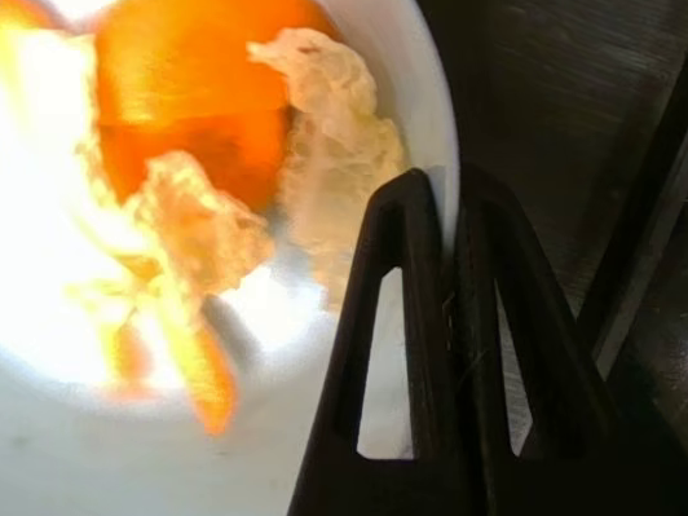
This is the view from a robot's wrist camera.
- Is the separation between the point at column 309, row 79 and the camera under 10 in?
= Yes
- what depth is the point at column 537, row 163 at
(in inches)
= 6.2
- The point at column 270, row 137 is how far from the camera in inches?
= 5.9
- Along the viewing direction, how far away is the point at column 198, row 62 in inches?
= 5.8
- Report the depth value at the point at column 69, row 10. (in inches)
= 5.9
